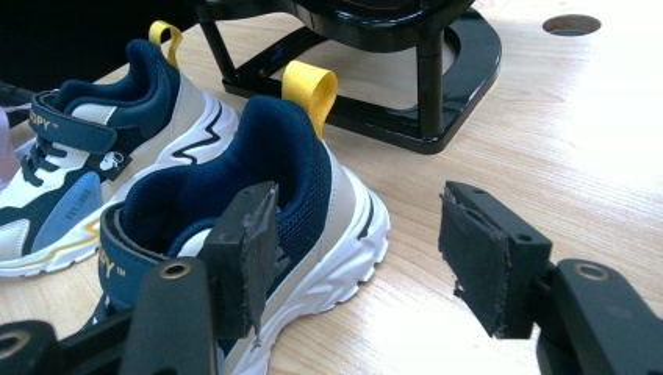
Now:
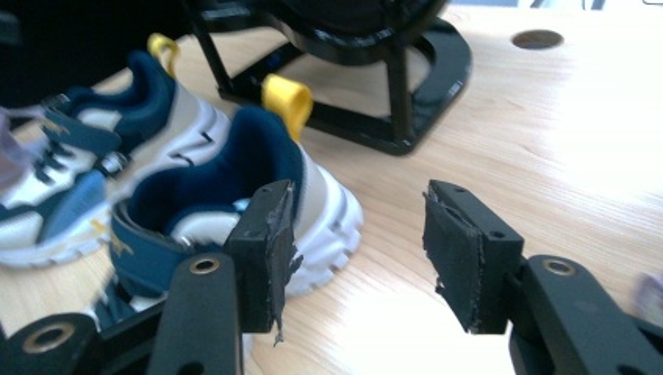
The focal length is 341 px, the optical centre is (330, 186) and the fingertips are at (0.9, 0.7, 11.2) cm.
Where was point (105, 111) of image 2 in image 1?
[100, 105]
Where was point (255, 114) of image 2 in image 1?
[272, 105]
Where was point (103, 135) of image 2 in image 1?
[97, 130]
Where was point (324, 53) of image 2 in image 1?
[345, 38]
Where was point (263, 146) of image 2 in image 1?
[281, 141]
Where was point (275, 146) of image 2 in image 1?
[296, 141]
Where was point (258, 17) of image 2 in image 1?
[271, 1]
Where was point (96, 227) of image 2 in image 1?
[89, 232]
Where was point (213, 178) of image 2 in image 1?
[221, 179]
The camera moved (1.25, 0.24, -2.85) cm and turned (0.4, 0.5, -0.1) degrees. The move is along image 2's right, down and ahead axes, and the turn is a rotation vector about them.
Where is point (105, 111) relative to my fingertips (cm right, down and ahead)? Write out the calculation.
Same point in image 1: (100, 105)
Lens distortion: small
With the camera's turn undone = (100, 105) rotated by (-0.4, -0.5, 0.1) degrees = (96, 107)
Parallax in x = 96 − 105 = -9 px, too small to triangulate
Depth ≈ 26.5 cm
Right of the camera ≈ -17.7 cm
Down from the camera ≈ -5.9 cm
Offset = (right, down, depth) − fingertips = (-17.7, -5.9, 26.5) − (0.9, 0.7, 11.2) = (-18.6, -6.6, 15.3) cm
Would closing now pinch that exact spot? no
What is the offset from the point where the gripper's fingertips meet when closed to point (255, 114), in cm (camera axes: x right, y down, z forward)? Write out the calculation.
Same point in image 1: (272, 105)
Lens distortion: small
With the camera's turn undone = (272, 105) rotated by (-0.4, -0.5, 0.1) degrees = (269, 107)
Parallax in x = 269 − 255 = 14 px
Pixels from centre = 269 − 330 = -61 px
Depth = (focal length × move right − pixels from centre × move ahead) ÷ parallax = (341 × 1.25 − (-61) × (-2.85)) ÷ 14 = (426.25 − 173.85) ÷ 14 = 252.4 ÷ 14 = 18.0 cm
Right of the camera = (x − centre x) × depth ÷ focal length = (255 − 330) × 18.0 ÷ 341 = -4.0 cm
Down from the camera = (y − centre y) × depth ÷ focal length = (114 − 186) × 18.0 ÷ 341 = -3.8 cm
Offset = (right, down, depth) − fingertips = (-4.0, -3.8, 18.0) − (0.9, 0.7, 11.2) = (-4.9, -4.5, 6.8) cm
Would closing now pinch that exact spot? no
